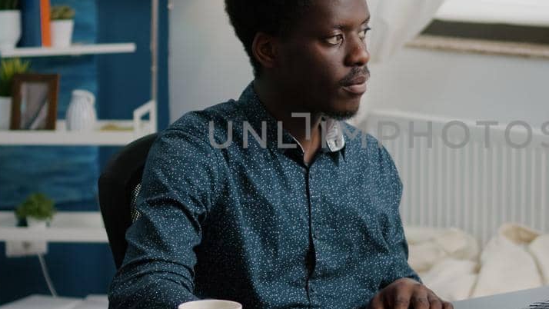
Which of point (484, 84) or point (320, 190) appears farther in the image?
point (484, 84)

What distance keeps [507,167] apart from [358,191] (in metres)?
1.81

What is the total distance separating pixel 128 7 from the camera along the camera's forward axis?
509cm

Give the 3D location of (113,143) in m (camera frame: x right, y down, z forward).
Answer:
(-0.52, -0.04, 4.50)

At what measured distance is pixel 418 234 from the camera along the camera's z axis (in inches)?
164

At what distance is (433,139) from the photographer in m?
4.27

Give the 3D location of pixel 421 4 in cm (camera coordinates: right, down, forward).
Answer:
(45, -46, 415)

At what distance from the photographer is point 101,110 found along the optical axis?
202 inches

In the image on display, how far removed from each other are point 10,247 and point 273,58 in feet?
8.84

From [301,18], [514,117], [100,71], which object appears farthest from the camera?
[100,71]

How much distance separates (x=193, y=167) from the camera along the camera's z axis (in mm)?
2095

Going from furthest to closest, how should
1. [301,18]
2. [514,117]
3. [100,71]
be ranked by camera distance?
[100,71] → [514,117] → [301,18]

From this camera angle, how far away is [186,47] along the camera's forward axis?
505 centimetres

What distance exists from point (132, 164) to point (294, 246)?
305mm

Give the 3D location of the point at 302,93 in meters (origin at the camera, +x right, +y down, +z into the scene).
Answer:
(0.05, -0.10, 2.20)

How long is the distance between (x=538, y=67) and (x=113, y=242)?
2.10 m

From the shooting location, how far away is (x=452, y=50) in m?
4.30

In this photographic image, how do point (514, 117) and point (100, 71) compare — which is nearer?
point (514, 117)

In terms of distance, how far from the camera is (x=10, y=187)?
496 centimetres

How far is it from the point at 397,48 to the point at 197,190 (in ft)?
7.39

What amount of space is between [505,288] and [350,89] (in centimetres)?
163

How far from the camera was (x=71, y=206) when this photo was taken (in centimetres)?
510

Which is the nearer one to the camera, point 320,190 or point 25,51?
point 320,190
